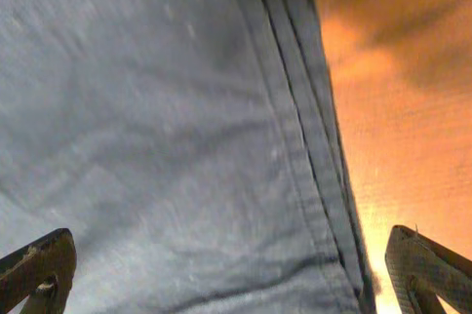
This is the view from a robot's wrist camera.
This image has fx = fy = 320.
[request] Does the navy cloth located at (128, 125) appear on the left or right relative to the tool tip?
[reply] left
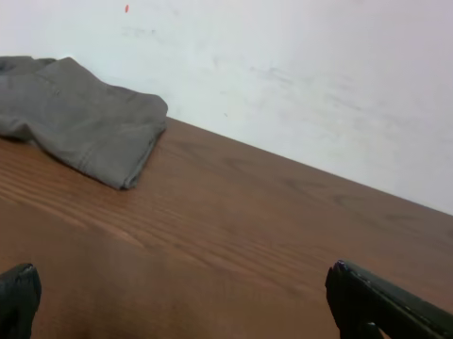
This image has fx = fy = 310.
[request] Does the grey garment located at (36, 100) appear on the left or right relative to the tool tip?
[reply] left
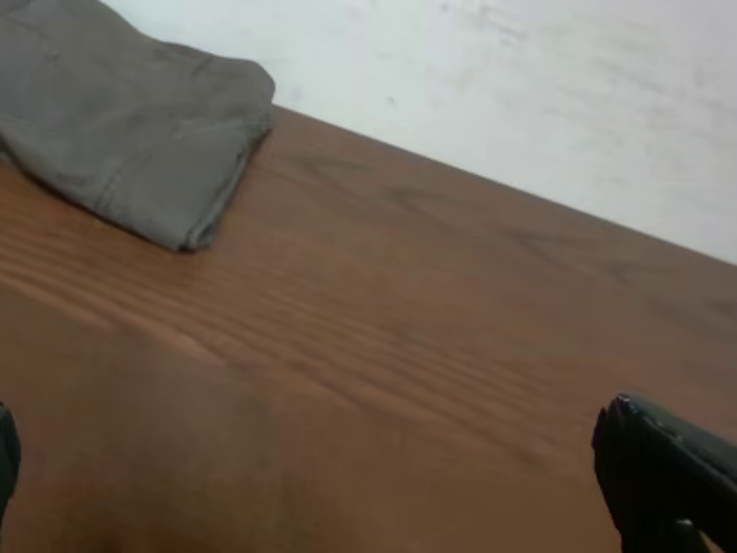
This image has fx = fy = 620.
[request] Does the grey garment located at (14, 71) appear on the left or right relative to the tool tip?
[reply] left
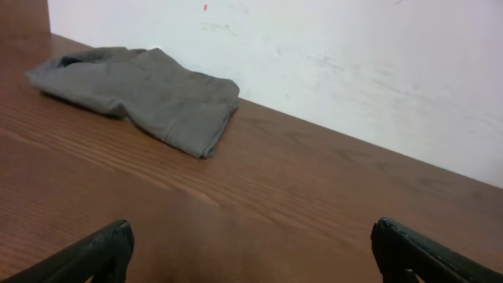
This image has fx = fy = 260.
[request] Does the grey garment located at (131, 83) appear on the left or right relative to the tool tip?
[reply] left
